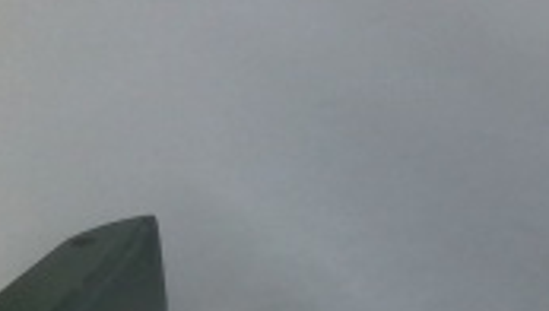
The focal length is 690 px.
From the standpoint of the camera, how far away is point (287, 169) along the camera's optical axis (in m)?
0.132

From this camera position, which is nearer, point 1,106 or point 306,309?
point 306,309

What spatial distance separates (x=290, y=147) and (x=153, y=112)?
27 mm

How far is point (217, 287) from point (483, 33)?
77 mm

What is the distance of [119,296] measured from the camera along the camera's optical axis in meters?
0.083

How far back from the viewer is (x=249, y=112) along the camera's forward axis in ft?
0.455

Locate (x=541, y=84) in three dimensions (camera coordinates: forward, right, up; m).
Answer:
(0.139, 0.056, 0.015)

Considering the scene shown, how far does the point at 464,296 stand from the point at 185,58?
7.3 centimetres

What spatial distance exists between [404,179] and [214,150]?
3.6 centimetres

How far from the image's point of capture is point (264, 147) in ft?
0.442

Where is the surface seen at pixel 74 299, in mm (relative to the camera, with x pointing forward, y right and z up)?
(75, -20, -15)

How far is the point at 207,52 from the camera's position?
0.146 meters

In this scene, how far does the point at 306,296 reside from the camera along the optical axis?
0.120 meters

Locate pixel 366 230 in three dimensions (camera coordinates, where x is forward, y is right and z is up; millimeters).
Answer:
(125, 17, -14)

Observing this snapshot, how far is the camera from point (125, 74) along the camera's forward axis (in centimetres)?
14.5

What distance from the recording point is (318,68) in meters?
0.143

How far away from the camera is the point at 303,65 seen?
0.144 metres

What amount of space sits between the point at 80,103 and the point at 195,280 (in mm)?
43

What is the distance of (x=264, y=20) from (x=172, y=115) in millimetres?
29
